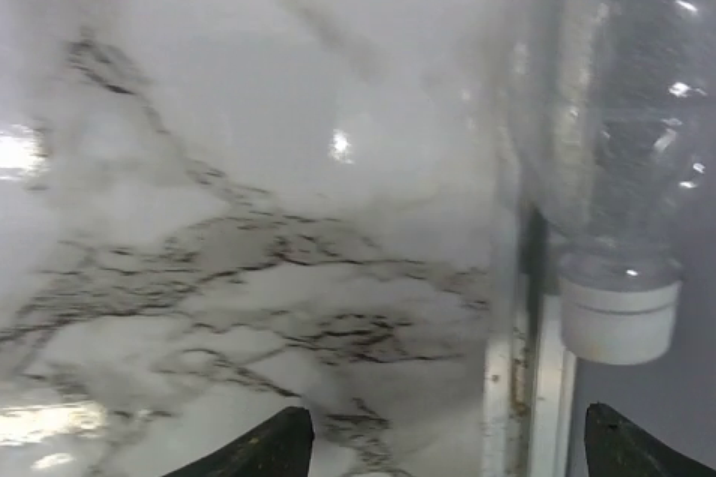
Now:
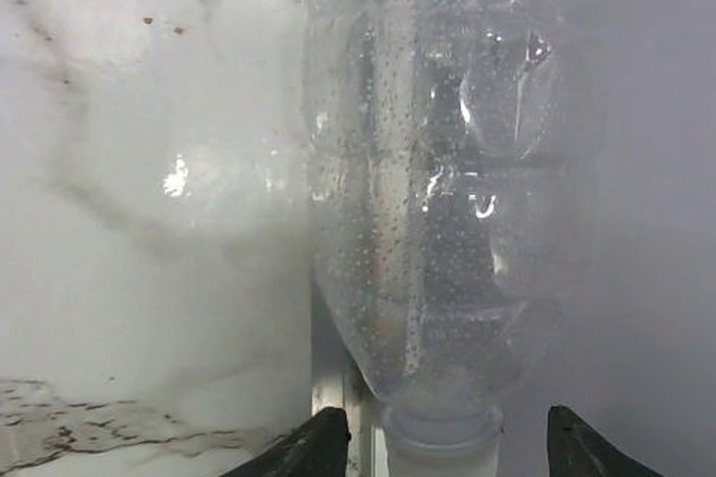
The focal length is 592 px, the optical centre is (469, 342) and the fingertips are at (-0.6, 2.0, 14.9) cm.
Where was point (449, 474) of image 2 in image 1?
[623, 318]
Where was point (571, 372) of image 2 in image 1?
out of view
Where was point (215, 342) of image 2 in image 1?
[410, 171]
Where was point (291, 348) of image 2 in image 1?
[477, 186]
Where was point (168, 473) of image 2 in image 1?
[362, 295]
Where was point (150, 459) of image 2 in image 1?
[349, 279]
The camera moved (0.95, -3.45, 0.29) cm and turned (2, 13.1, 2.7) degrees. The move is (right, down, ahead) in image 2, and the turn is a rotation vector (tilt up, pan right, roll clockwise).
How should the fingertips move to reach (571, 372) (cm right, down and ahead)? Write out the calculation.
Match in image 1: out of view, so can't triangulate
Depth ~ 14.3 cm
Right of the camera = (x - centre x) * depth / focal length = (571 - 469) * 14.3 / 592 = 2.5 cm
Down from the camera = (y - centre y) * depth / focal length = (372 - 342) * 14.3 / 592 = 0.7 cm
Offset = (right, down, depth) - fingertips = (2.5, 0.7, 14.3) - (-0.6, 2.0, 14.9) = (3.1, -1.3, -0.6) cm
Between the fingers? maybe
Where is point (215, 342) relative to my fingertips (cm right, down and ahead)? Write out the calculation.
Match in image 1: (410, 171)
Lens distortion: small
Without the rotation = (410, 171) rotated by (-2, -13.1, -2.7) degrees = (261, 191)
Parallax in y = 191 - 342 = -151 px
Pixels from centre = 191 - 342 = -151 px
Depth = (focal length * move down - pixels from centre * move ahead) / parallax = (592 * (-3.45) - (-151) * 0.29) / (-151) = (-2042.4 - (-43.79)) / (-151) = -1998.61 / (-151) = 13.2 cm
Right of the camera = (x - centre x) * depth / focal length = (215 - 469) * 13.2 / 592 = -5.7 cm
Down from the camera = (y - centre y) * depth / focal length = (342 - 342) * 13.2 / 592 = 0.0 cm
Offset = (right, down, depth) - fingertips = (-5.7, 0.0, 13.2) - (-0.6, 2.0, 14.9) = (-5.1, -2.0, -1.7) cm
Between the fingers? no
